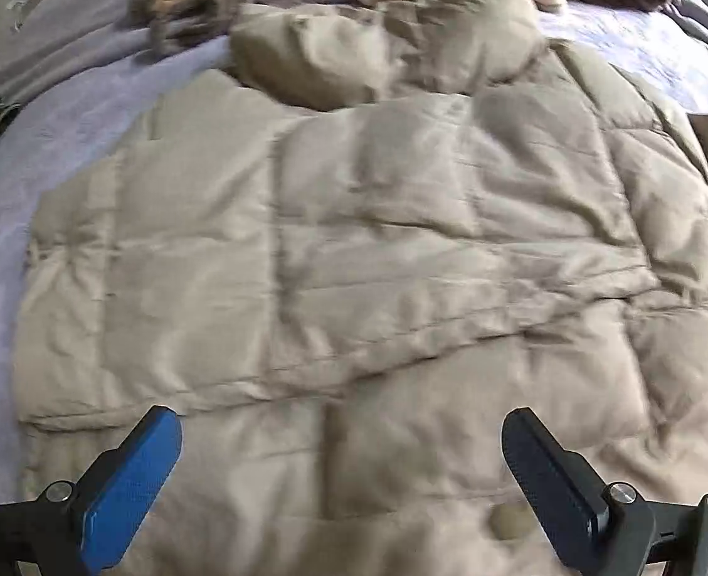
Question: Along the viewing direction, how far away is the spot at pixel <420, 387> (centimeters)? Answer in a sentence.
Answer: In camera coordinates, the spot at pixel <420, 387> has a depth of 14.8 cm.

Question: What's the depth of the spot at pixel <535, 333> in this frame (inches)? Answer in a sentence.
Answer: The spot at pixel <535, 333> lies at roughly 6.1 in from the camera.

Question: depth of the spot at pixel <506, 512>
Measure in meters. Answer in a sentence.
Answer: The spot at pixel <506, 512> sits 0.122 m from the camera.

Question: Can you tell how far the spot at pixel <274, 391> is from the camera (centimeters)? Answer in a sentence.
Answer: From the lens, the spot at pixel <274, 391> is about 16.2 cm away.

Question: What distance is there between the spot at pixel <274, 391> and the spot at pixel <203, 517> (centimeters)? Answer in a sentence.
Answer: The actual distance between the spot at pixel <274, 391> and the spot at pixel <203, 517> is close to 6.5 cm.

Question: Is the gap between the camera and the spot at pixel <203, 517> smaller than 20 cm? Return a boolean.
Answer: true

